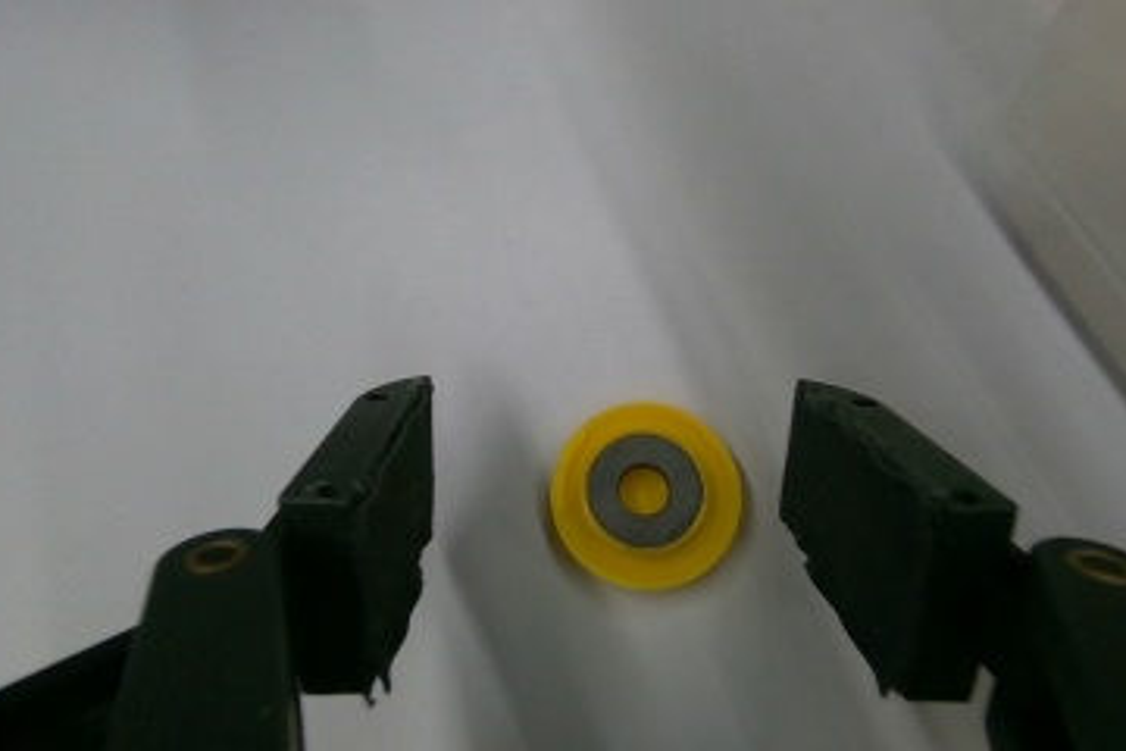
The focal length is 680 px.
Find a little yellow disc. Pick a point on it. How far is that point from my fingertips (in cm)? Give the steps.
Where the fingertips would meet: at (596, 427), depth ≈ 11.2 cm
Little yellow disc: at (661, 564), depth ≈ 10.4 cm
Forward = object depth - fingertip depth = 10.4 - 11.2 = -0.8 cm
Right of the fingertips ≈ 0.9 cm
Down from the fingertips ≈ 2.0 cm
Total distance = √(forward² + right² + down²) = √((-0.8)² + 0.9² + 2.0²) = 2.3 cm
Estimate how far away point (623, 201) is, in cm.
13.0
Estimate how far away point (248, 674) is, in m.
0.049
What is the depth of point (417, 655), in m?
0.107
